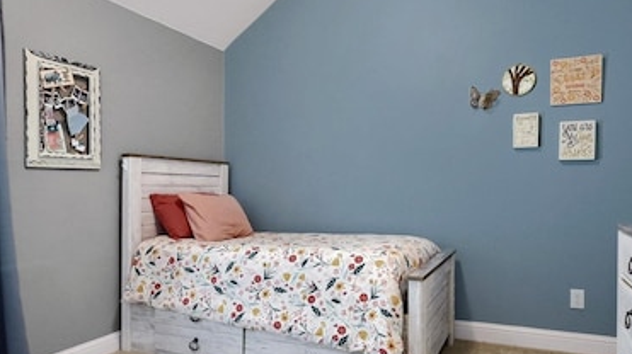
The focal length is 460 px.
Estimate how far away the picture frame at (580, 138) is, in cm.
280.1
